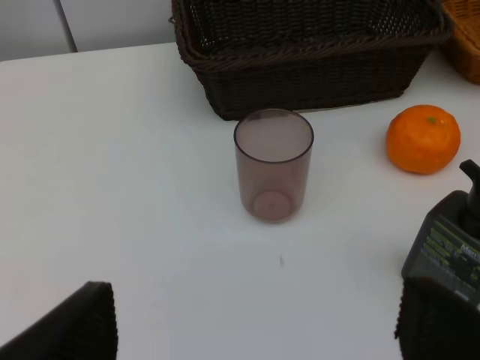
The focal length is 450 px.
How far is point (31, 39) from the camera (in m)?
0.68
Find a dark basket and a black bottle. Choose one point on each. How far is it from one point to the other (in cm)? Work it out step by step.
Dark basket: pixel (315, 78), depth ≈ 51.0 cm
Black bottle: pixel (445, 247), depth ≈ 34.2 cm
Offset across the image ≈ 17.7 cm
Depth offset = 51.0 - 34.2 = 16.8 cm
Straight-line distance = √(offset across the image² + depth offset²) = √(17.7² + 16.8²) = 24.4 cm
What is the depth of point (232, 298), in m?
0.41
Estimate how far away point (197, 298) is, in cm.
40.7
